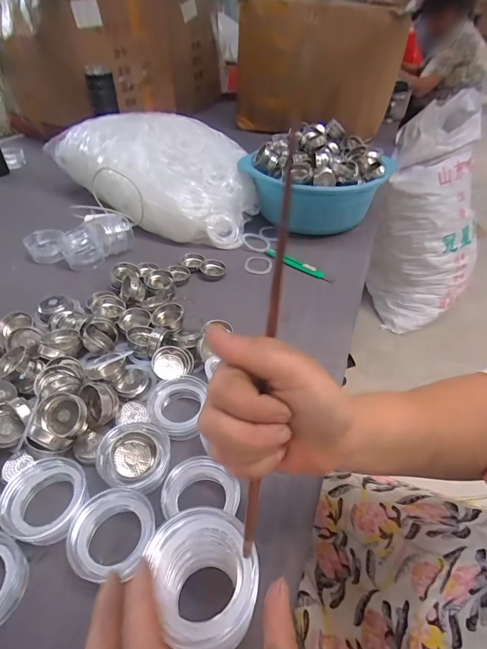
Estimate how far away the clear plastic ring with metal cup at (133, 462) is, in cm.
35.3
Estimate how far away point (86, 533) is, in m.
0.286
